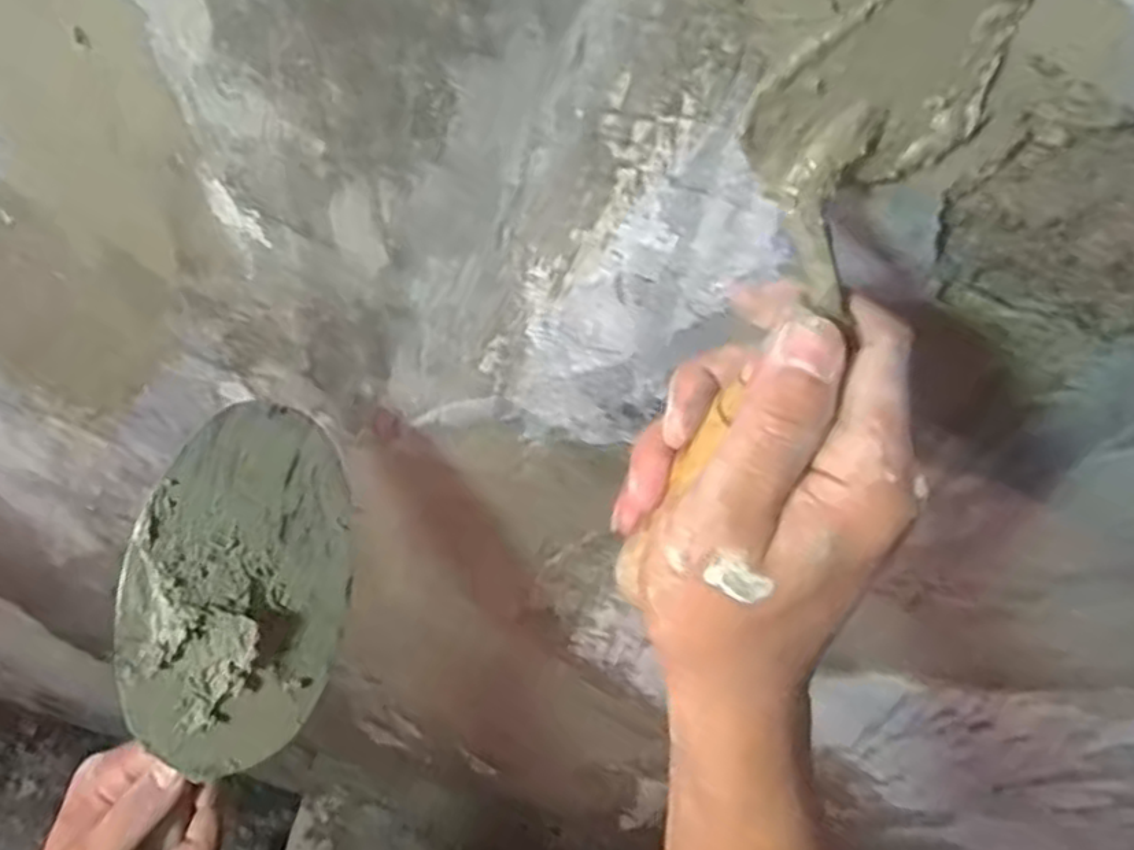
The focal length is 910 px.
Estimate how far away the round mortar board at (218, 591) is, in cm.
41.5
